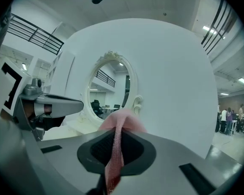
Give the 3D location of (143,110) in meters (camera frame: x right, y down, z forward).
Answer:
(0.156, 0.091, 0.438)

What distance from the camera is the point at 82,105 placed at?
0.135 metres

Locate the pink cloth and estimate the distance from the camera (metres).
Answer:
[118, 146], 0.090 metres

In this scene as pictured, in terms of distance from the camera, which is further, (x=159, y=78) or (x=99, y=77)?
(x=99, y=77)

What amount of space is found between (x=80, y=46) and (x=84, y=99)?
1049 millimetres

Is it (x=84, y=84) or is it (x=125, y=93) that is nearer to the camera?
(x=125, y=93)

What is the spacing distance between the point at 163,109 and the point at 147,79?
9.47 inches

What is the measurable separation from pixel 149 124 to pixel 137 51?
23.91 inches

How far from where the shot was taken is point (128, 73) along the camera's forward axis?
464 millimetres

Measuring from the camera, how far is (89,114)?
54.2 cm

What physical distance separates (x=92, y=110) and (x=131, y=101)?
1.288 feet

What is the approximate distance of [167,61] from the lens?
16.04 inches

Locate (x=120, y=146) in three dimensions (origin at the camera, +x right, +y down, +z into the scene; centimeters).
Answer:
(-0.2, 8.1, 9.1)

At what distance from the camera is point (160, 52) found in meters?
0.427

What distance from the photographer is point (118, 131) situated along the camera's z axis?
0.323ft

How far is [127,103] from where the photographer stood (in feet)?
1.426

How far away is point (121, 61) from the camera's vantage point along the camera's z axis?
0.494 meters

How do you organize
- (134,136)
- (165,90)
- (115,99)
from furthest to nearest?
(115,99)
(165,90)
(134,136)
